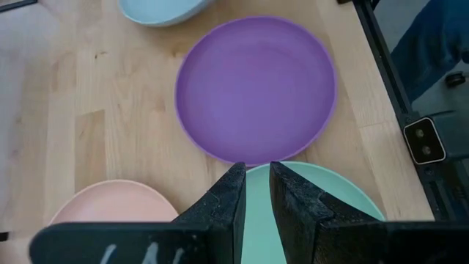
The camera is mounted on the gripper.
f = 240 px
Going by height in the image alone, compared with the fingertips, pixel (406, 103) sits higher.
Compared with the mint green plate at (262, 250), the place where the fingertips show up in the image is higher.
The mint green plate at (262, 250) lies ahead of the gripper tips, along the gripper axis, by 10.2 cm.
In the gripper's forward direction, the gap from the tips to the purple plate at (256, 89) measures 21.2 cm.
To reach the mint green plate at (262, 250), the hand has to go right.
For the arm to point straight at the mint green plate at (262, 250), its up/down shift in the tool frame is 15.0 cm down.
